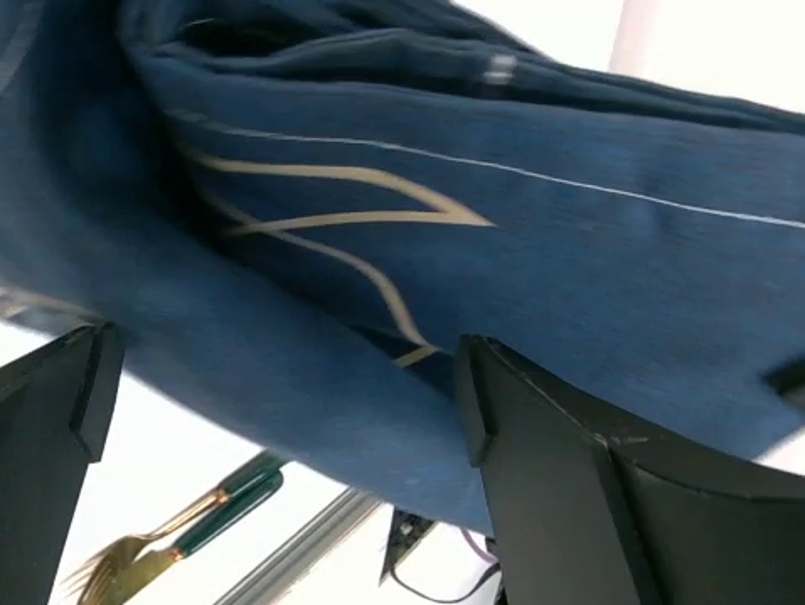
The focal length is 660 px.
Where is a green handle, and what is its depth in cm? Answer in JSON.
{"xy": [248, 501], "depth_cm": 40.2}
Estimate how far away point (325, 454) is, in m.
0.162
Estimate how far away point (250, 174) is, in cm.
16.1
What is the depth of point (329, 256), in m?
0.170
